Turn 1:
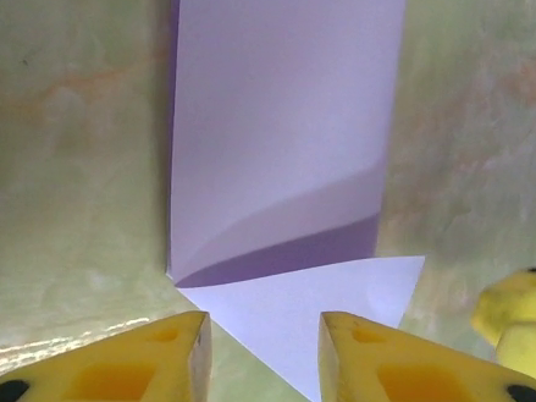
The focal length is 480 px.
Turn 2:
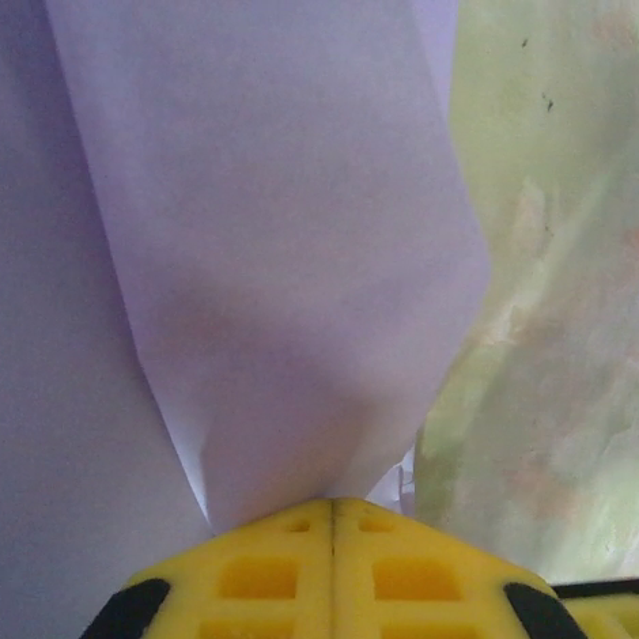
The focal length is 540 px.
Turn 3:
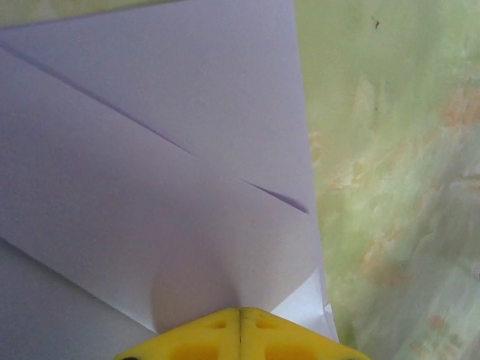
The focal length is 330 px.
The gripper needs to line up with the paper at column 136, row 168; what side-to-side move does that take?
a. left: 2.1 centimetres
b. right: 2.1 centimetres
a. left: 2.1 centimetres

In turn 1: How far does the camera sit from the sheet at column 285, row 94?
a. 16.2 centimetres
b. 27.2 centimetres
a. 16.2 centimetres

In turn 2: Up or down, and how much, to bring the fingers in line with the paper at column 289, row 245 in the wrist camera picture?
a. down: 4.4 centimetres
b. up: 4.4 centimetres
b. up: 4.4 centimetres

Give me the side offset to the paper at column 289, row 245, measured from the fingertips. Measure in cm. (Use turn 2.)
left: 0.7 centimetres

